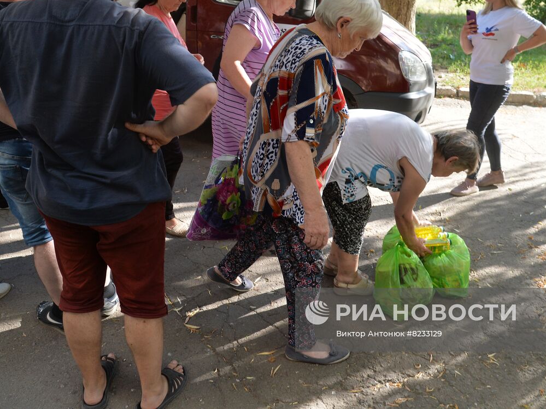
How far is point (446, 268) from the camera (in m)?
3.270
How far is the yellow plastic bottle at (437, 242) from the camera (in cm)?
326.2
